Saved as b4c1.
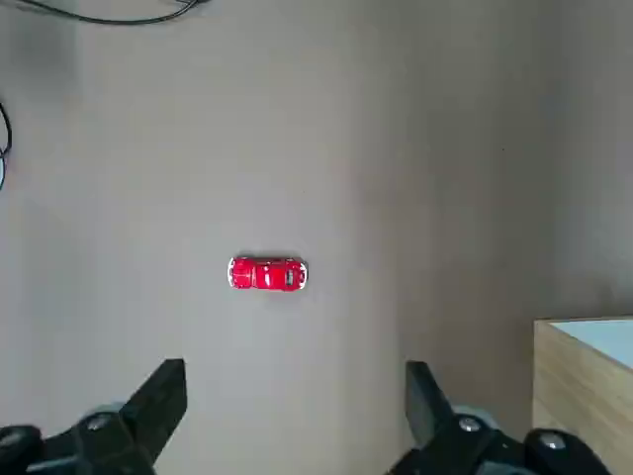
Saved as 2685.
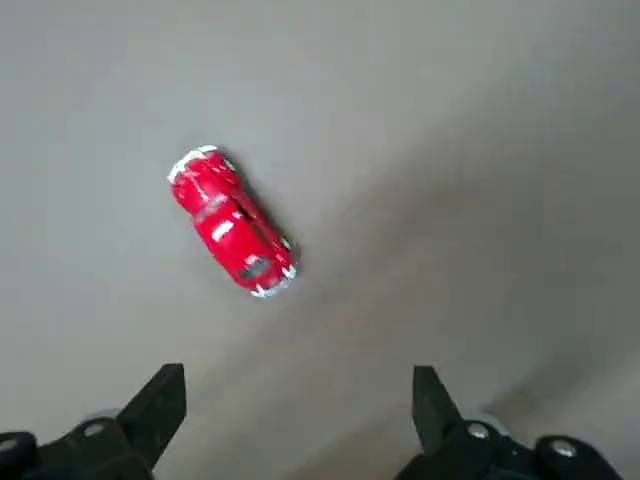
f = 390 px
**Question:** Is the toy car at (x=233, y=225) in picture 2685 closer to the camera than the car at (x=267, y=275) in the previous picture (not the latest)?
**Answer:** Yes.

